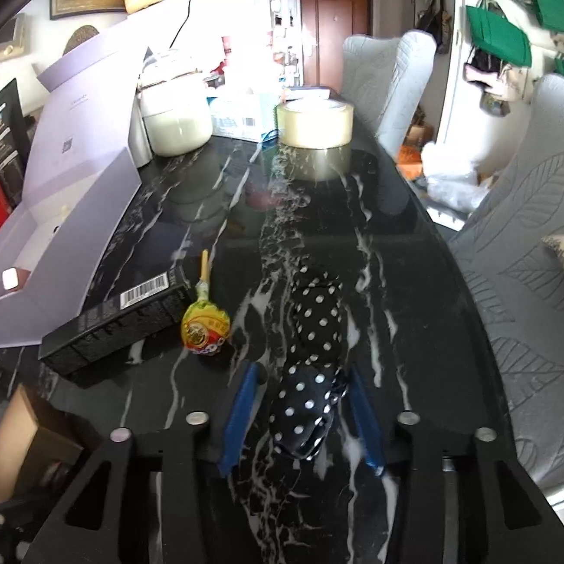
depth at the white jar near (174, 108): 26 cm.
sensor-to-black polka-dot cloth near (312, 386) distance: 10 cm.
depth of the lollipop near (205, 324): 12 cm.
